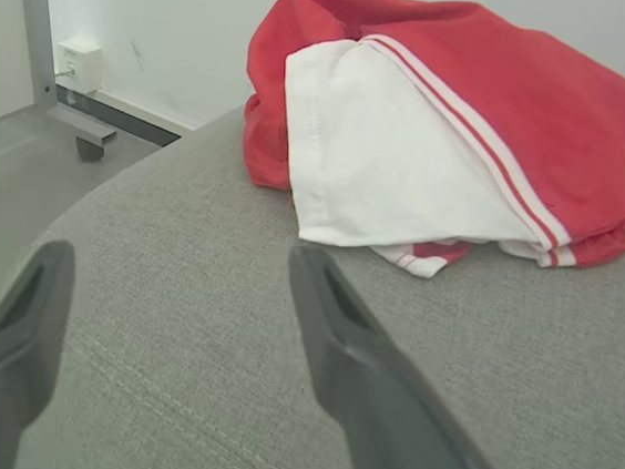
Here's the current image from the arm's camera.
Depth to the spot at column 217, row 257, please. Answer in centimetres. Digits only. 28.2
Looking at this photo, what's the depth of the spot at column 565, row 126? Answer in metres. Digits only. 0.310
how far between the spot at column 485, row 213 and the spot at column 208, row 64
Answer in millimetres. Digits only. 737
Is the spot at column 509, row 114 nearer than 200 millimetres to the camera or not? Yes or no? no
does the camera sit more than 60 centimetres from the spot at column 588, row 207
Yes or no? no
